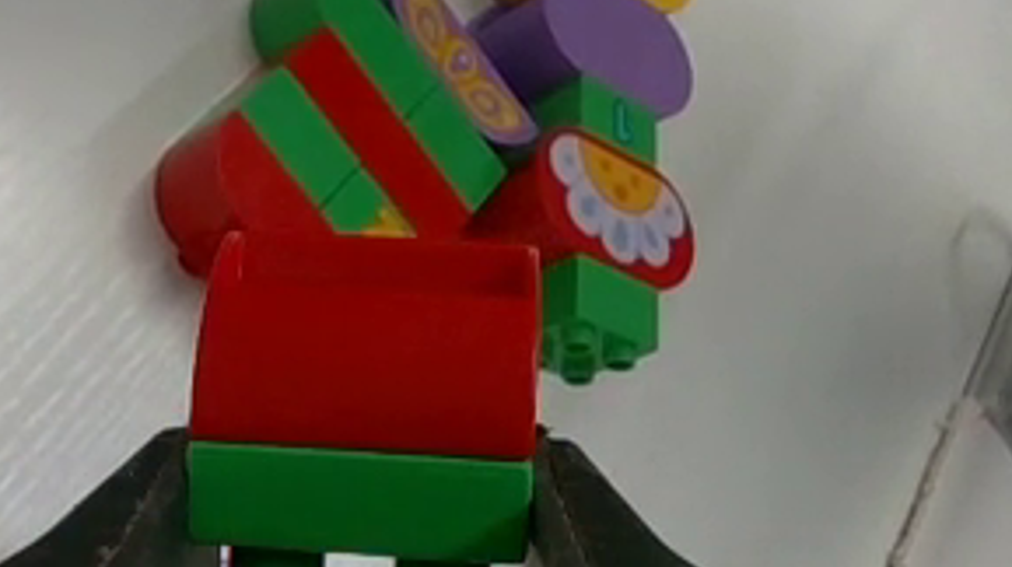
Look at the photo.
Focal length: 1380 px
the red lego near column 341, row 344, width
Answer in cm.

3.2 centimeters.

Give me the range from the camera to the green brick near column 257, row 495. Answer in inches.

5.0 inches.

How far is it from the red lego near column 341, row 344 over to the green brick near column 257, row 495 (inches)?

0.6 inches.

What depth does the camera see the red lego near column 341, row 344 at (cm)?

13.0 centimeters.

